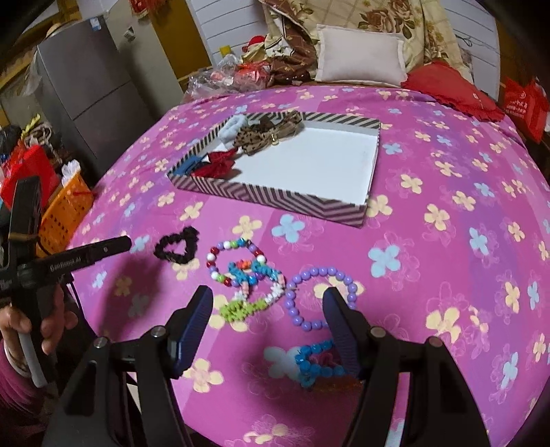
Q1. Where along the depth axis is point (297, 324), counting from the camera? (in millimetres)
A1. 174 millimetres.

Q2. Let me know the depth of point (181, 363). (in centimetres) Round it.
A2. 7 centimetres.

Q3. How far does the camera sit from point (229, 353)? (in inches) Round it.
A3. 7 inches.

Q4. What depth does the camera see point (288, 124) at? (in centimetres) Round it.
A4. 35 centimetres.

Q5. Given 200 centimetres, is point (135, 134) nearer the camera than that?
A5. Yes.

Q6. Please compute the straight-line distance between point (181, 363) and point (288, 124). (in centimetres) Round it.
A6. 39 centimetres.

